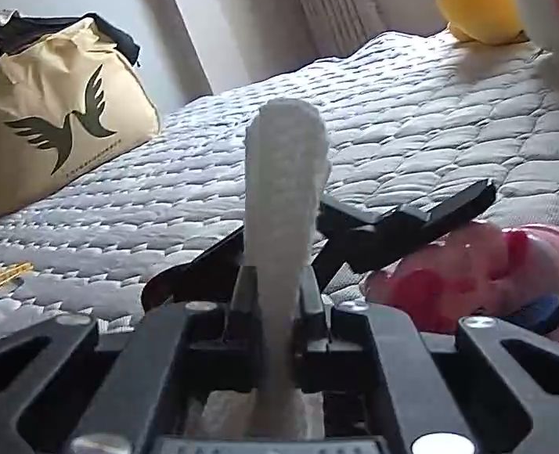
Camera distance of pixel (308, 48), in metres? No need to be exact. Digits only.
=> 2.6
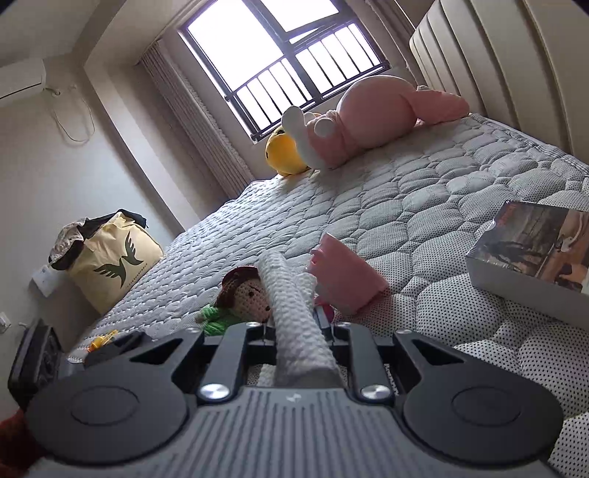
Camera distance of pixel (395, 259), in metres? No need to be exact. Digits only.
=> 0.3
